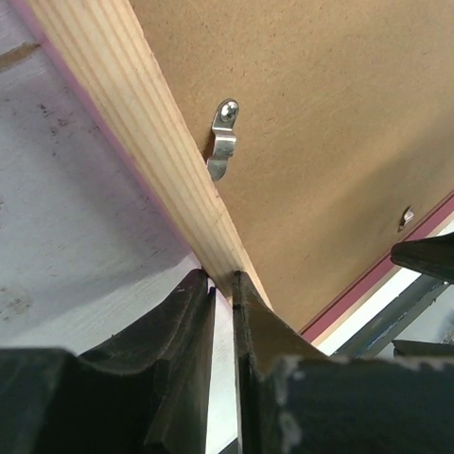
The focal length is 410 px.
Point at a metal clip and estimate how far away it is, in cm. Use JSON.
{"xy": [223, 122], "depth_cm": 11.6}
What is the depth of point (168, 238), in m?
0.144
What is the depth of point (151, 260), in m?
0.145
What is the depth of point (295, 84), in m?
0.125
